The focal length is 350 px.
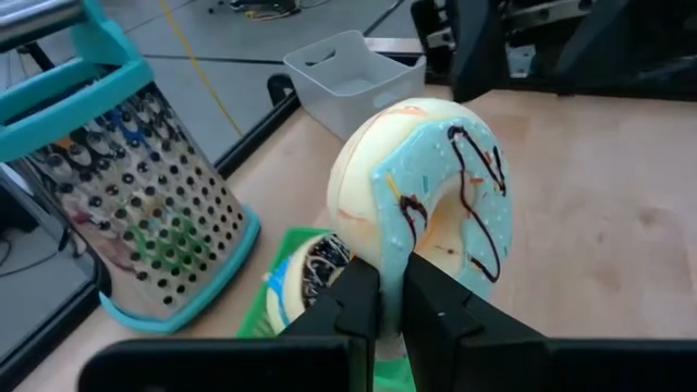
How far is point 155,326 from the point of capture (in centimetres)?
29.7

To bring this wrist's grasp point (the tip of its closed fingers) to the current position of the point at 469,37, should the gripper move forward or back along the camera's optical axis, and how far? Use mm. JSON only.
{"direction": "forward", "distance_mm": 66}

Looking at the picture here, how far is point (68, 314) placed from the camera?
33.2 cm

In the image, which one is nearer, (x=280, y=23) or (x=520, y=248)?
(x=520, y=248)

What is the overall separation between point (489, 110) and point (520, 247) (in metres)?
0.23

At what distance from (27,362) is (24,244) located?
6.547 feet

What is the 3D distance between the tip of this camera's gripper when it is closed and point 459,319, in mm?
47

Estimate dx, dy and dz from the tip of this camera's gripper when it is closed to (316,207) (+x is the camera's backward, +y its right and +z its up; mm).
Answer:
(-294, -50, 10)

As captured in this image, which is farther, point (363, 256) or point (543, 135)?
point (543, 135)

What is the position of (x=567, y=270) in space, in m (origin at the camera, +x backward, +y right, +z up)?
(-0.296, 0.183, -0.060)

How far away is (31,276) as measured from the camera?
5.207ft

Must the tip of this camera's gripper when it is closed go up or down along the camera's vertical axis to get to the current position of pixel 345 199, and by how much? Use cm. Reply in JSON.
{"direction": "up", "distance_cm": 1.9}

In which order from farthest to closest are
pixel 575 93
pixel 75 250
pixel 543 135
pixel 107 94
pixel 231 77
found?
pixel 231 77, pixel 575 93, pixel 543 135, pixel 75 250, pixel 107 94

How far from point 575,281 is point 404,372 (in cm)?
17.2

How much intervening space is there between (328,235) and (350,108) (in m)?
0.22

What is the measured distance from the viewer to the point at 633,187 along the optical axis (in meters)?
0.35

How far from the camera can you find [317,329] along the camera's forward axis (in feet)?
0.20

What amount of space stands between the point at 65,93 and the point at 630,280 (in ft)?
1.52

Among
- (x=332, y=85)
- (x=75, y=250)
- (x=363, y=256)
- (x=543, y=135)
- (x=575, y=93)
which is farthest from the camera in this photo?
(x=332, y=85)

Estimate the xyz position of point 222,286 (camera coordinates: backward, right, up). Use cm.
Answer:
(-34.3, -12.5, -8.5)

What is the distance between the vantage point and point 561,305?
27.6 cm

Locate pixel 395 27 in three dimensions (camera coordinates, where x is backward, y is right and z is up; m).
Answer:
(-2.989, 0.381, 1.462)

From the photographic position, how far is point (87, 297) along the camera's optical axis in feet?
1.12

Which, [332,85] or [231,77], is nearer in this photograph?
[332,85]

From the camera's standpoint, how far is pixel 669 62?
15.4cm

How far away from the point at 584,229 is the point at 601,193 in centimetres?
5.5

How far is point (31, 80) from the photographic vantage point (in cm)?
25.0
